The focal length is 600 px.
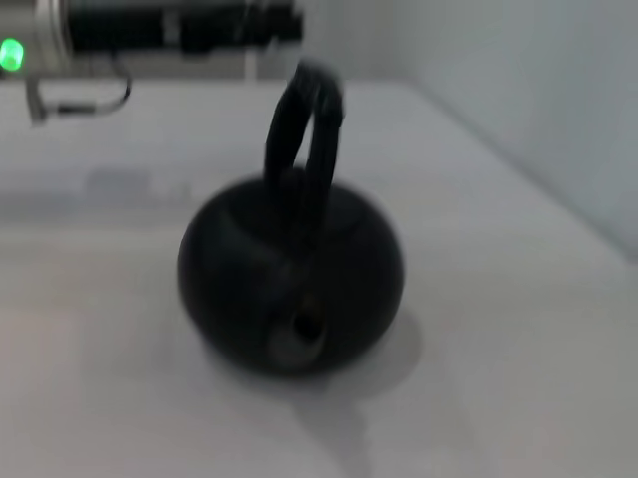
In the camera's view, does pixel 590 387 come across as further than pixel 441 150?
No

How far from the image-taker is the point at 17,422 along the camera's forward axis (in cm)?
29.4

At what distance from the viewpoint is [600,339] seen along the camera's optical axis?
37.9 centimetres

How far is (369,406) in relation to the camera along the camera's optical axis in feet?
1.047

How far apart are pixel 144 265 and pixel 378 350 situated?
168 millimetres

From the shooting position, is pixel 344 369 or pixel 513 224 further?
pixel 513 224

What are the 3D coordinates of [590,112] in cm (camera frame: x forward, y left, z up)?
(48.7, -21.2, 10.3)

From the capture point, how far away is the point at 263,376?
1.086 feet

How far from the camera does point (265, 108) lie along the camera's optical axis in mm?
664

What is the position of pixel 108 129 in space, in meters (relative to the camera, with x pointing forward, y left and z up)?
(0.582, 0.208, 0.106)

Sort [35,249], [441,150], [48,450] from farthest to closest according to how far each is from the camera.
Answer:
[441,150] → [35,249] → [48,450]

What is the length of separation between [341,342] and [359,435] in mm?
48

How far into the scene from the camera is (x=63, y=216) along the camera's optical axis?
44.9cm

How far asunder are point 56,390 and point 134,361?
4.0 centimetres

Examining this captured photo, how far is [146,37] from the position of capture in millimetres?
372

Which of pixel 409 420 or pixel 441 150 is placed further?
pixel 441 150

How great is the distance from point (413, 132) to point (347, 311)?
0.382 metres

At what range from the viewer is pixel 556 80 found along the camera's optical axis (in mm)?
521

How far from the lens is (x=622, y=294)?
1.381ft

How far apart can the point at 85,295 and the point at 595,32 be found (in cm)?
42.0

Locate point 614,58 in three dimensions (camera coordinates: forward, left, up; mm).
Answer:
(459, -217, 137)

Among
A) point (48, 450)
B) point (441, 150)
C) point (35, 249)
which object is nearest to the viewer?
point (48, 450)
